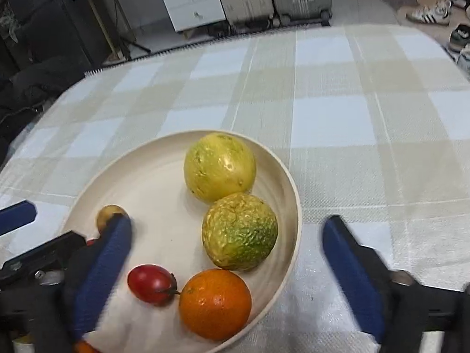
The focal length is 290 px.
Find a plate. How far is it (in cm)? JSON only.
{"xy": [134, 332], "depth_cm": 16.1}
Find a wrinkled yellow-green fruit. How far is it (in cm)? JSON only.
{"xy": [240, 226], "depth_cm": 15.6}
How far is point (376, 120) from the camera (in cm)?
24.8
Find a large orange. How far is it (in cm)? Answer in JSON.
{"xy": [214, 300], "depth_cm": 13.5}
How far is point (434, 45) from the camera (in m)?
0.311
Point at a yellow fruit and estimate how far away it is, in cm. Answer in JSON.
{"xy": [219, 163], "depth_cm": 19.2}
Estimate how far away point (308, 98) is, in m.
0.300
